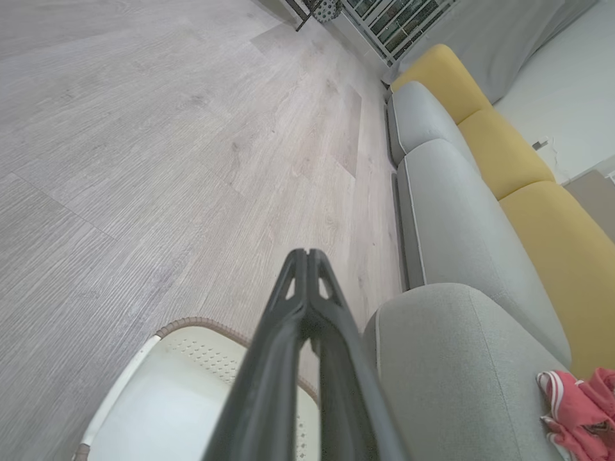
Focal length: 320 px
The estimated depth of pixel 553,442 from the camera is 45.1 centimeters.
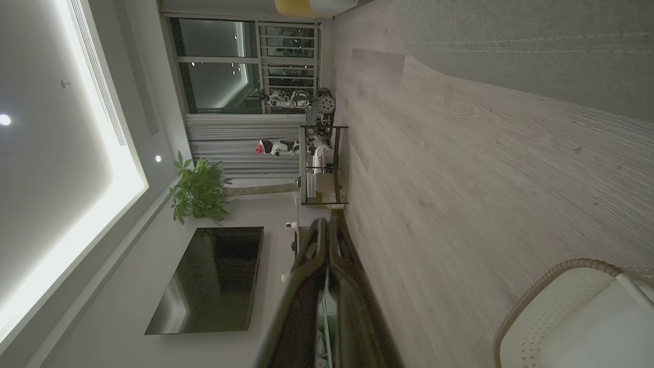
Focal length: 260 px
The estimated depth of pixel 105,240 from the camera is 271.1 centimeters.
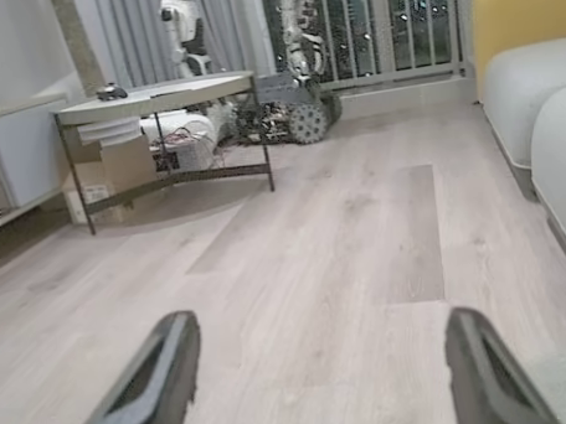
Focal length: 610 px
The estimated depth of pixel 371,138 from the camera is 316.7 centimeters.
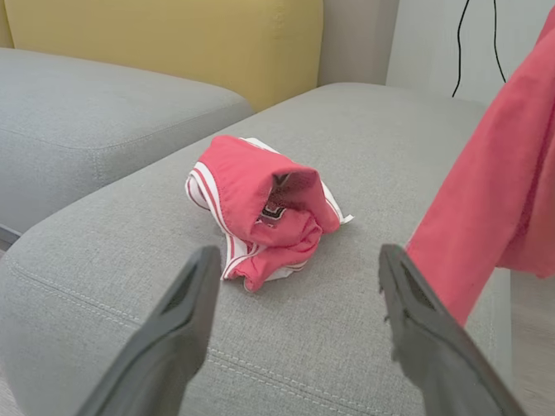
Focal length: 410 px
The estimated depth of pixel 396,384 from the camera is 32.1 centimeters.
